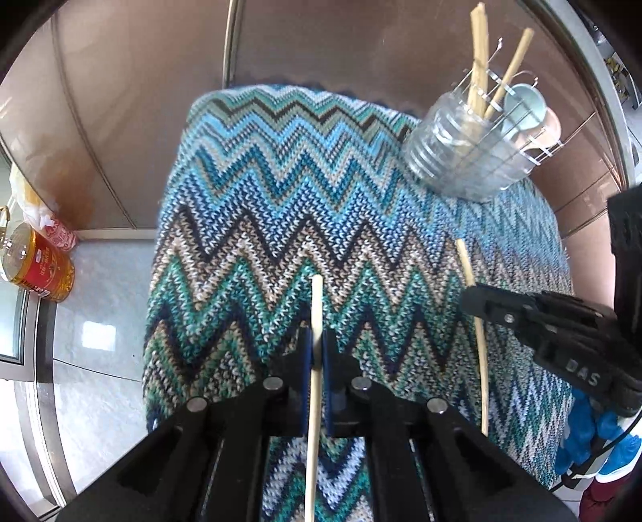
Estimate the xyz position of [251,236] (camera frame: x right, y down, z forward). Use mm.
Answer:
(-41, -21, 147)

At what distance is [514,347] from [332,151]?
0.26 m

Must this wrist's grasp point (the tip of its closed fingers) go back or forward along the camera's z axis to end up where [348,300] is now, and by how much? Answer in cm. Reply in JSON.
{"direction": "forward", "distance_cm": 2.3}

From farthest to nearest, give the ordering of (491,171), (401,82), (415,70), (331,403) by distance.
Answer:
(401,82) > (415,70) > (491,171) > (331,403)

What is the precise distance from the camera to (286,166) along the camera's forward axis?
6.97 inches

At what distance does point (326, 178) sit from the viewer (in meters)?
0.18

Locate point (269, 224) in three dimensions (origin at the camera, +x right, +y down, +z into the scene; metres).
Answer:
(-0.031, -0.029, 0.154)

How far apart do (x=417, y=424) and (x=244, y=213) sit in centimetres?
14.4

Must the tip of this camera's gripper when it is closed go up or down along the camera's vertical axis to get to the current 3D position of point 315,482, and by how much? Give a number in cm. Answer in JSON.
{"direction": "down", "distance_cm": 8.5}

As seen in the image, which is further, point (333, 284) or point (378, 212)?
point (378, 212)

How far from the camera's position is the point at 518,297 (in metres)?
0.11

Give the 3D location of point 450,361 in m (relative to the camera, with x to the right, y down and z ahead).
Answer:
(0.100, 0.069, 0.157)

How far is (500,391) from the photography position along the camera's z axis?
159mm

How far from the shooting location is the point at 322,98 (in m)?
0.23

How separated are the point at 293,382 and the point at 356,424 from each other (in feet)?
0.09

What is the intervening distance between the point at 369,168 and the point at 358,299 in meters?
0.12

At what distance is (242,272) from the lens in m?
0.14

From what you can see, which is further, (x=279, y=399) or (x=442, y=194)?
(x=442, y=194)

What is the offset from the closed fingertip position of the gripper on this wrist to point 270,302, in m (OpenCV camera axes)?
(-0.027, -0.016, 0.009)

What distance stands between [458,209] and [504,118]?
0.11 metres

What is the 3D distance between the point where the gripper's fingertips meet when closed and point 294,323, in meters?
0.02

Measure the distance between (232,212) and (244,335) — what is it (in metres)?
0.07

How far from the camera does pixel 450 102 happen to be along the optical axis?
145 mm

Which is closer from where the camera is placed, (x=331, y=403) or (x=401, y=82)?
(x=331, y=403)

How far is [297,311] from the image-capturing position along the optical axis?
0.468 feet

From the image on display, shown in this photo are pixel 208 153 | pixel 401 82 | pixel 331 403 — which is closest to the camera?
pixel 331 403

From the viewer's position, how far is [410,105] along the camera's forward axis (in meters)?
0.26
